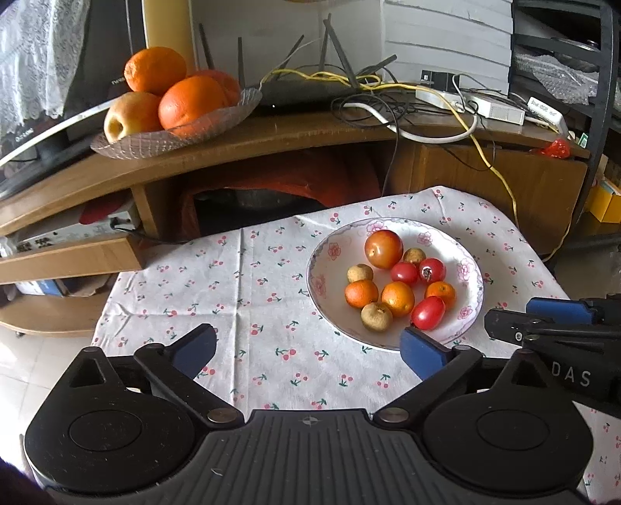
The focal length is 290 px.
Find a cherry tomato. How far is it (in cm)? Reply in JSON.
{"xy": [427, 314], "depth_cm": 24.3}
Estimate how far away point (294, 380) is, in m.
0.241
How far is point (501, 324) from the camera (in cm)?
14.7
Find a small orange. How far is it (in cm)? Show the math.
Position in the image: (361, 293)
Edge pixels: (346, 300), (376, 286)
Size in pixels = √((376 − 346)² + (300 − 286)²) = 33 px
Real size ≈ 3.2 cm
Depth = focal length × real size / size in pixels = 290 × 3.2 / 33 = 28.1 cm
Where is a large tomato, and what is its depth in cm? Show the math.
Position in the image: (384, 246)
Edge pixels: (369, 262), (398, 235)
Size in pixels = √((398 − 369)² + (262 − 235)²) = 40 px
Real size ≈ 4.3 cm
Depth = focal length × real size / size in pixels = 290 × 4.3 / 40 = 31.2 cm
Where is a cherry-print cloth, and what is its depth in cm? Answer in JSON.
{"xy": [238, 281], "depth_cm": 33.4}
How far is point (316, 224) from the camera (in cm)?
39.5
